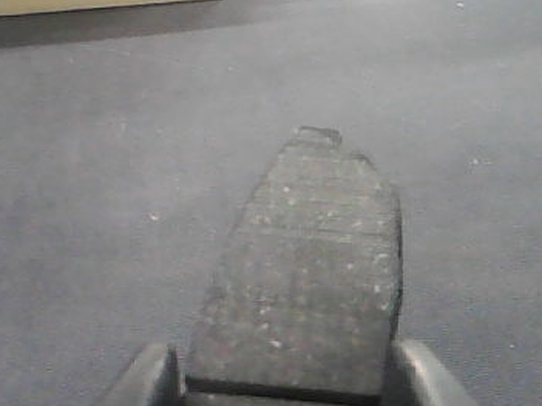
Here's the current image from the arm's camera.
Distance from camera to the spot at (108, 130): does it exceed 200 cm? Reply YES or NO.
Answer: NO
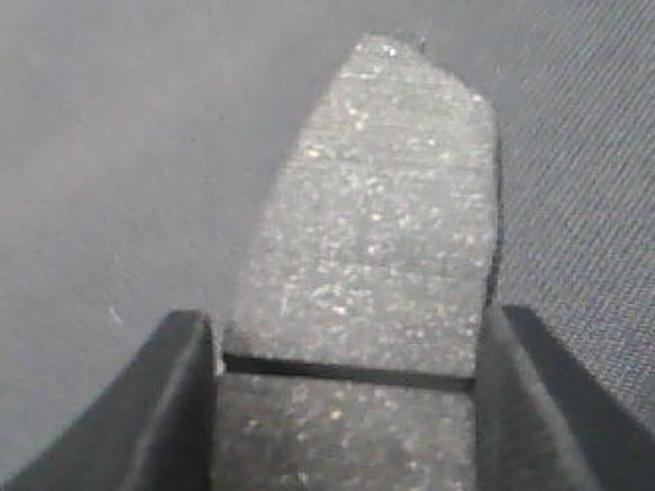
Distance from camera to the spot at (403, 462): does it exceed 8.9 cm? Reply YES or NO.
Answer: YES
